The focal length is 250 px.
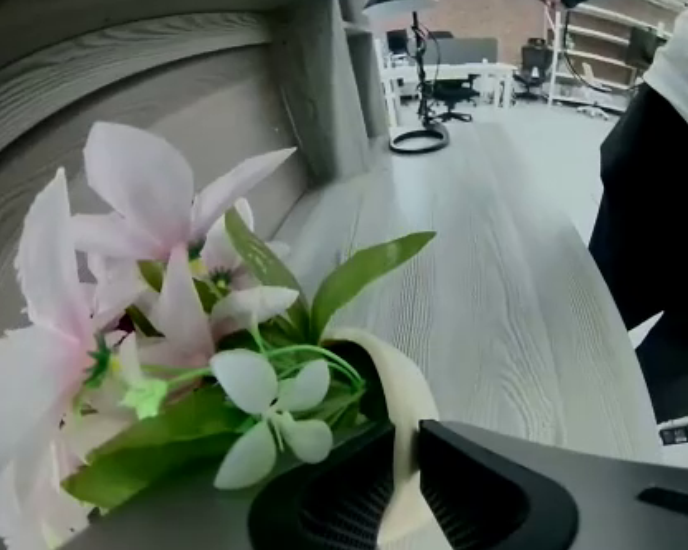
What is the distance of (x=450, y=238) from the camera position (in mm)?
299

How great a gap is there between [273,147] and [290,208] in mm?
113

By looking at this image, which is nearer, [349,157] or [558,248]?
[558,248]

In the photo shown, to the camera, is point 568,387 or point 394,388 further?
point 568,387

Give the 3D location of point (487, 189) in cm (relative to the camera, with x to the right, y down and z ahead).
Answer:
(22.7, -14.8, 35.6)

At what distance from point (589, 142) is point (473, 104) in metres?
1.759

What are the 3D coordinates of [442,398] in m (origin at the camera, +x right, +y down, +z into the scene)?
(0.077, 0.102, 0.176)

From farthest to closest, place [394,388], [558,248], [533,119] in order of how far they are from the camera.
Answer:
[533,119], [558,248], [394,388]

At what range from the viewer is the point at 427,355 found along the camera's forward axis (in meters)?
0.206

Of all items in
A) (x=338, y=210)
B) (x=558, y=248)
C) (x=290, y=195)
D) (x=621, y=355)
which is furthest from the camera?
(x=290, y=195)

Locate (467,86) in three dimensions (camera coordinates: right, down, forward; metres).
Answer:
(1.328, -2.314, 2.379)

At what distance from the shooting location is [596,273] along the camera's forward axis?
0.192 m

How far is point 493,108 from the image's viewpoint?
9.226ft

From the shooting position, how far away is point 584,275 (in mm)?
197

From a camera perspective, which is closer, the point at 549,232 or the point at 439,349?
the point at 439,349

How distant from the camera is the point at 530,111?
8.413 ft

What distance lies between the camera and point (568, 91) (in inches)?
94.62

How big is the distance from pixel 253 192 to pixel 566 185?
2.073 m

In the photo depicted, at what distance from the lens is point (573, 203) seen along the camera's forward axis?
3.949 feet

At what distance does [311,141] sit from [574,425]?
0.586 meters

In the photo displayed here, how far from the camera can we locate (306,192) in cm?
51.5

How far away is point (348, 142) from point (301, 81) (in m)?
0.142

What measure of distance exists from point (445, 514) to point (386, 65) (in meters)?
3.106
